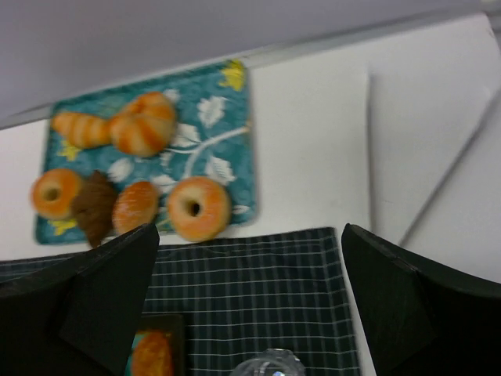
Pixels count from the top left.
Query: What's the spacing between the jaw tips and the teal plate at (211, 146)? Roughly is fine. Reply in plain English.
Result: Distance from the fingertips to the teal plate at (211, 146): 34 cm.
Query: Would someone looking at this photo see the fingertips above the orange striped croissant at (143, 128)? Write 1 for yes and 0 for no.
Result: 0.
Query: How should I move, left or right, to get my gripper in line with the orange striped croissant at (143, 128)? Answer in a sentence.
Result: The lateral correction needed for the orange striped croissant at (143, 128) is to the left.
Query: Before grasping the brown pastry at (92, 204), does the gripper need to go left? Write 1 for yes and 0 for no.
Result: 1
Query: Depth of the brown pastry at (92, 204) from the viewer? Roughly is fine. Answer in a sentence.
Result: In camera coordinates, the brown pastry at (92, 204) has a depth of 44 cm.
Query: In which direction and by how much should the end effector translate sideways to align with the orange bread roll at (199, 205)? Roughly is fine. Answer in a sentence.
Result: The left-right offset of the orange bread roll at (199, 205) with respect to the end effector is 7 cm left.
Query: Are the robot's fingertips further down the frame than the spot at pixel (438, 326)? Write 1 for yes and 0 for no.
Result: 0.
